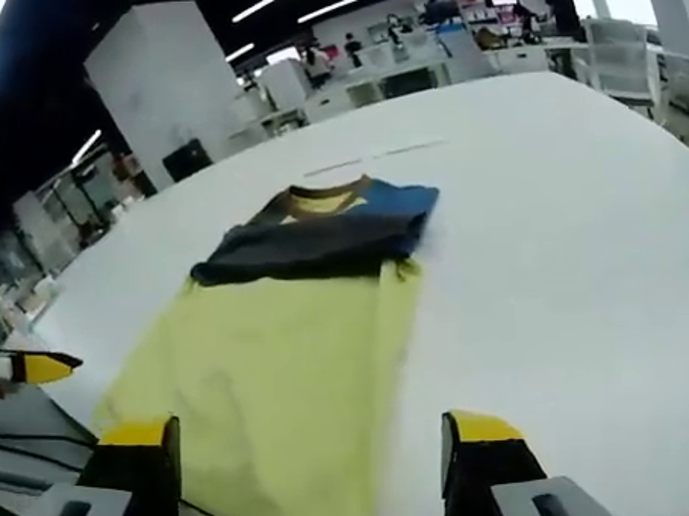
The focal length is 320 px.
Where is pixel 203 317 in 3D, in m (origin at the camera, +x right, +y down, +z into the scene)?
(-0.162, 0.067, 0.340)

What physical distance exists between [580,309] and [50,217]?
7.687 m

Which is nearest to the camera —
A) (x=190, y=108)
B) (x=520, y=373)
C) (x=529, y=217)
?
(x=520, y=373)

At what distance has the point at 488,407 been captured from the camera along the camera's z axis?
15.9 cm

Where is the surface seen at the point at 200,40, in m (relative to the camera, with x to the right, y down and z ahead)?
(-1.508, -2.495, 2.711)

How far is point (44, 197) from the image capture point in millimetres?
4458

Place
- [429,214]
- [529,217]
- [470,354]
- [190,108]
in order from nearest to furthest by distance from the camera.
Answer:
[470,354]
[529,217]
[429,214]
[190,108]

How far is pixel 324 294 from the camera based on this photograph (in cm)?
29.7

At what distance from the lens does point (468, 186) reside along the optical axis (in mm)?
369

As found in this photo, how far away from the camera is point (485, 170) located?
1.281ft

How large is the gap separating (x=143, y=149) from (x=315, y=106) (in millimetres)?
1976

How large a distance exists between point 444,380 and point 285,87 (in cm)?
266.1

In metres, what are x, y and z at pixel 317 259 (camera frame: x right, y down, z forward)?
(-0.027, 0.001, 0.323)

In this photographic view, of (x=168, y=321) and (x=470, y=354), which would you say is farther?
(x=168, y=321)

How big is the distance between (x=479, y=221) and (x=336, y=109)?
7.540ft

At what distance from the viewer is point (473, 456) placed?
7.4cm

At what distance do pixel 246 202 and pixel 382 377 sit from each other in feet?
1.801

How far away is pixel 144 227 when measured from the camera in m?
0.960

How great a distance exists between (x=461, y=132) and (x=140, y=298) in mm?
653

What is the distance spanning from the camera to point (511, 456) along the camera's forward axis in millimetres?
70

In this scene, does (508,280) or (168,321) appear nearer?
(508,280)

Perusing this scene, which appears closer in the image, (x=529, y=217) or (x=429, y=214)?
(x=529, y=217)

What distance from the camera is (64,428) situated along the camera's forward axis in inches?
10.11
